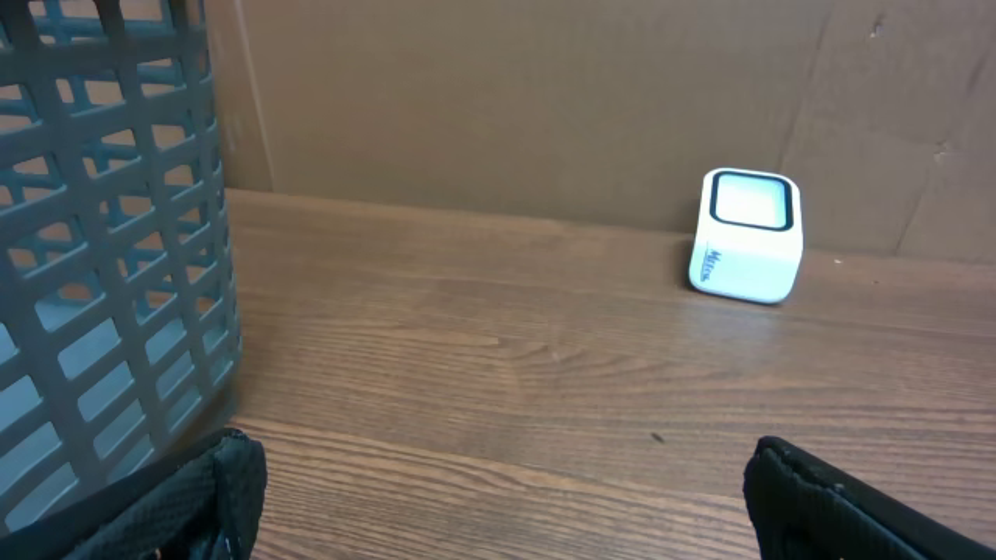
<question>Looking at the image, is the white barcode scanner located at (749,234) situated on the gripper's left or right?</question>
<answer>Right</answer>
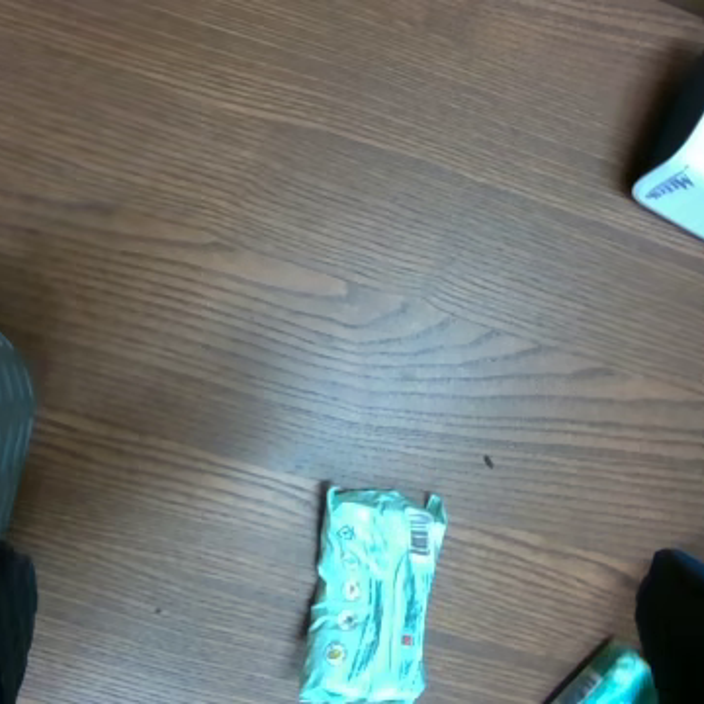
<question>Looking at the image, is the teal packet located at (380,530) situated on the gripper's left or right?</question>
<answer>Right</answer>
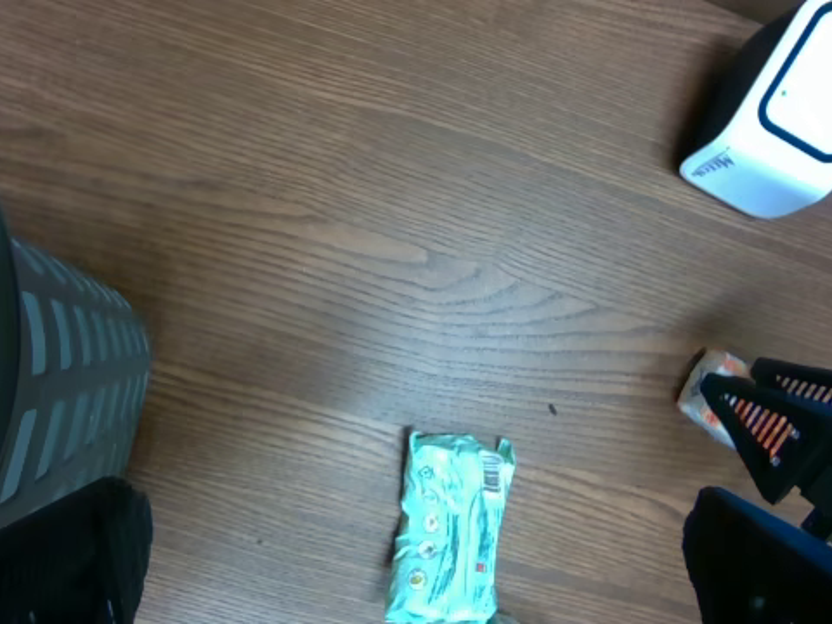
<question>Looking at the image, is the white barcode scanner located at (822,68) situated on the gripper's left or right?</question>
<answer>Right</answer>
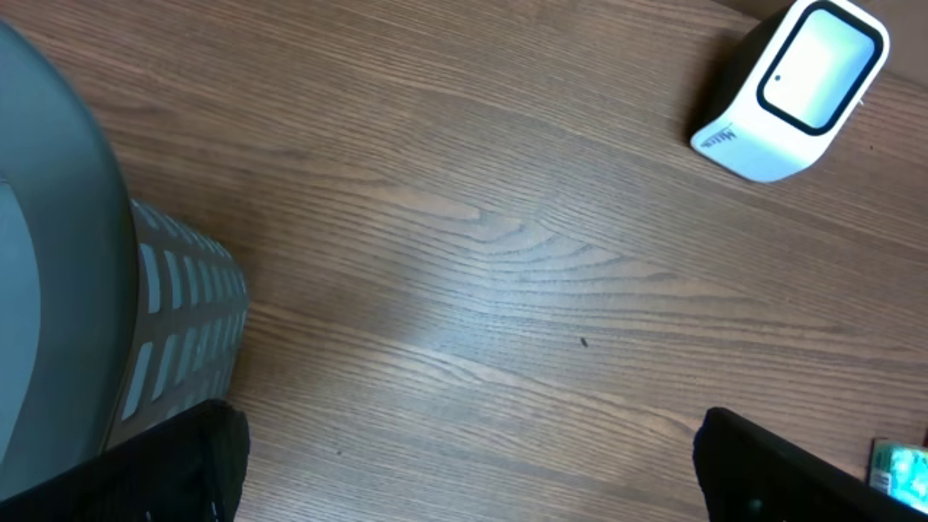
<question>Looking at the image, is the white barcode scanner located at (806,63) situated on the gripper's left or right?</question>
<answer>Right</answer>
